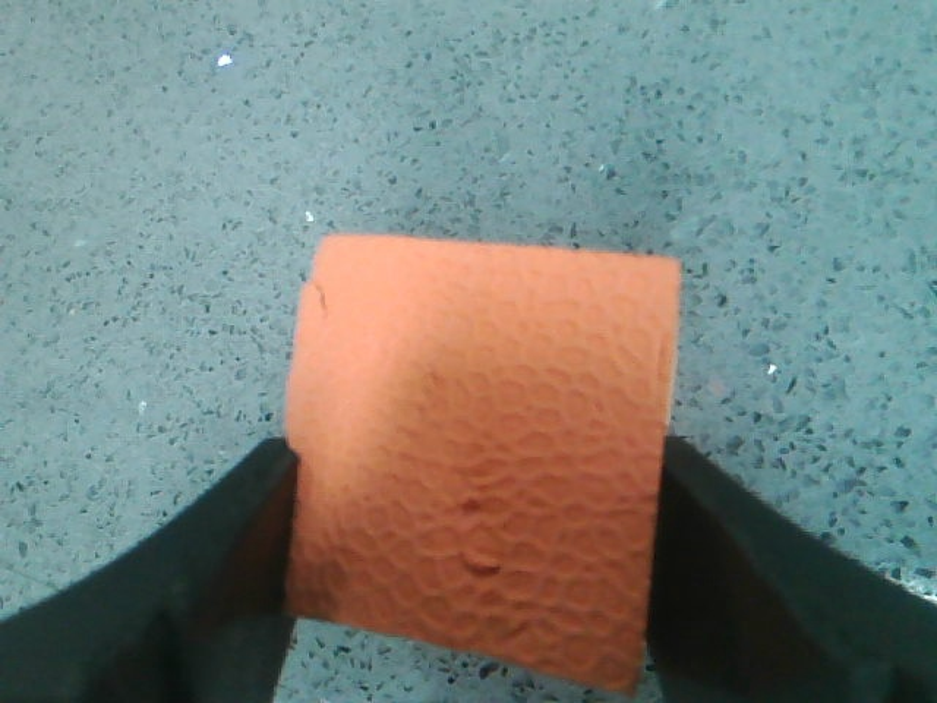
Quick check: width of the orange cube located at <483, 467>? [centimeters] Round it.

5

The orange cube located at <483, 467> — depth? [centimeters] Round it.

10

